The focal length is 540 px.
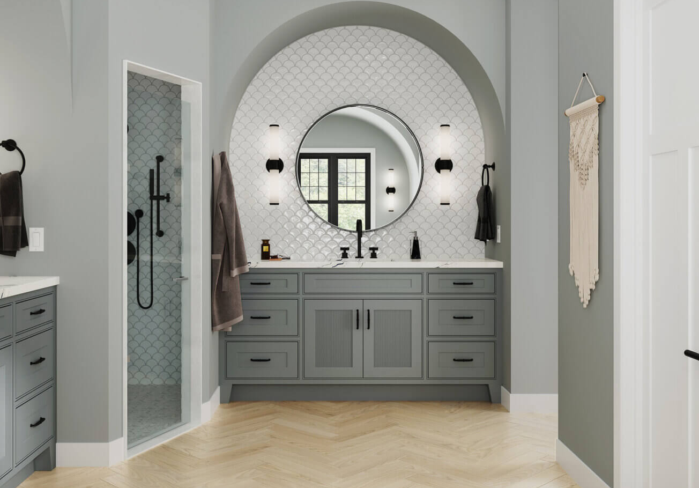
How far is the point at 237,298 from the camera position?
3.70 m

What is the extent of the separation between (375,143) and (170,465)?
274 centimetres

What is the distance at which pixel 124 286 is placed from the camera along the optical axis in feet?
9.67

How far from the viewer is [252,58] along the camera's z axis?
394 centimetres

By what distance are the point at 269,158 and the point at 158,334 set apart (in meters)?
1.67

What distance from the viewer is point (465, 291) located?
13.1 ft

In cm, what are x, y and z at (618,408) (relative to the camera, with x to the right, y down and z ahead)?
(113, 69, 231)

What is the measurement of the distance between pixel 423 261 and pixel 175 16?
2319 millimetres

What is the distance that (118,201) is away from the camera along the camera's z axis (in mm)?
2890

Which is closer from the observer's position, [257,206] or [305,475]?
[305,475]

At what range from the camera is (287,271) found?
3.93 m

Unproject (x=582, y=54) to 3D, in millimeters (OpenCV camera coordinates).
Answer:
(1124, -914, 2650)

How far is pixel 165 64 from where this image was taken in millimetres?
3154

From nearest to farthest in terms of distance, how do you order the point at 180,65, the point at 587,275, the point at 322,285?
the point at 587,275 → the point at 180,65 → the point at 322,285

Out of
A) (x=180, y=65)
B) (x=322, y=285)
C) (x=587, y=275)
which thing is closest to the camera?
(x=587, y=275)

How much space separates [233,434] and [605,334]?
2209 millimetres

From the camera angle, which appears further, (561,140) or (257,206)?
(257,206)

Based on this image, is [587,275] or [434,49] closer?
[587,275]

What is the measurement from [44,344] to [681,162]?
117 inches

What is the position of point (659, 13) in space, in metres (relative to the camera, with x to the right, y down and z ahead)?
(1.21, -0.90, 2.16)

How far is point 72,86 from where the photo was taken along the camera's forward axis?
2.81 m

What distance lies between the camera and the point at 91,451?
2.84m

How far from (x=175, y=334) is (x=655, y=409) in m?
2.60
